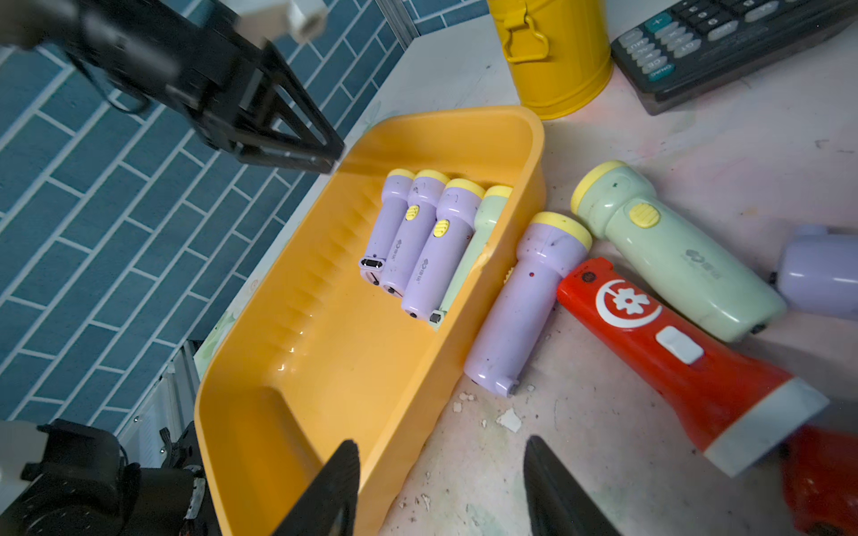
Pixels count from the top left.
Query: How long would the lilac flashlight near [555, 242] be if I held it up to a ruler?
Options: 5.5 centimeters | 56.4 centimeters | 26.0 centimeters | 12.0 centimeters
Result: 12.0 centimeters
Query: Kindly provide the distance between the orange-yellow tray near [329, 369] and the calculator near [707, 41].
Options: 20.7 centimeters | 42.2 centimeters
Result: 42.2 centimeters
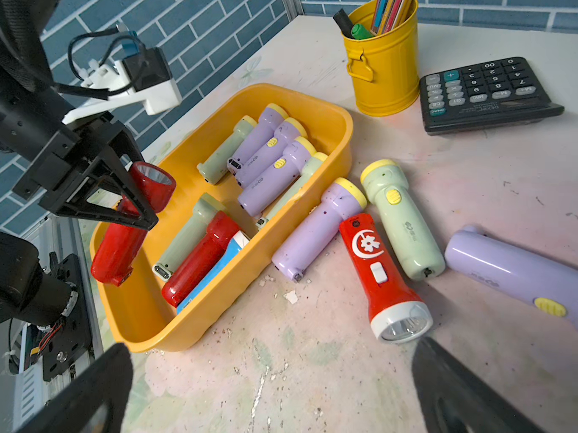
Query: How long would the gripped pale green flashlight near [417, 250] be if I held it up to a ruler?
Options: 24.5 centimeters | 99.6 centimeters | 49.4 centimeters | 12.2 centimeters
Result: 12.2 centimeters
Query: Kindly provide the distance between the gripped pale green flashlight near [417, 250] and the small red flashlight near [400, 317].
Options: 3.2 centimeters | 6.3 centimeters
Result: 6.3 centimeters
